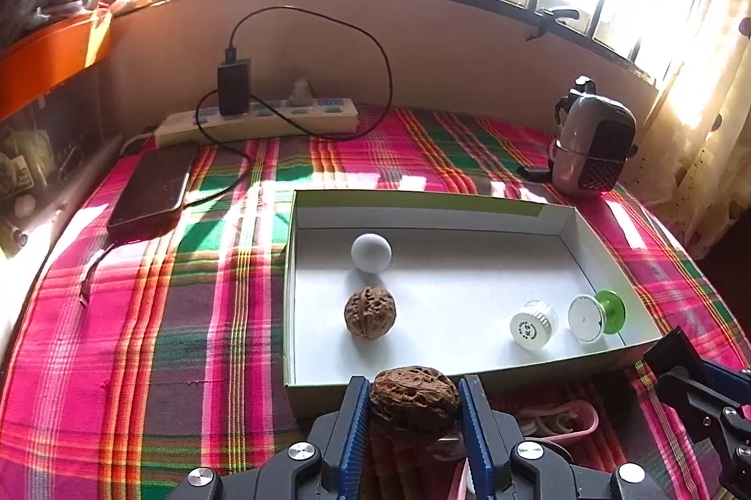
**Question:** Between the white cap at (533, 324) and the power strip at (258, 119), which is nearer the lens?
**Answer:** Should be the white cap.

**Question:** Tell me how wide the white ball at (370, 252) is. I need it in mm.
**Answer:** 26 mm wide.

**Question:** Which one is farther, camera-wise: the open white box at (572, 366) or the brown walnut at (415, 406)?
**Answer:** I'd go with the open white box.

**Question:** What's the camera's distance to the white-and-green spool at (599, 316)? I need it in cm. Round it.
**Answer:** 20 cm, roughly.

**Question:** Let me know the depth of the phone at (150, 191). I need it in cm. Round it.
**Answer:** Its depth is about 23 cm.

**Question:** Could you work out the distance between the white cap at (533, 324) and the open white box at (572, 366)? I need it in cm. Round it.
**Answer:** approx 3 cm

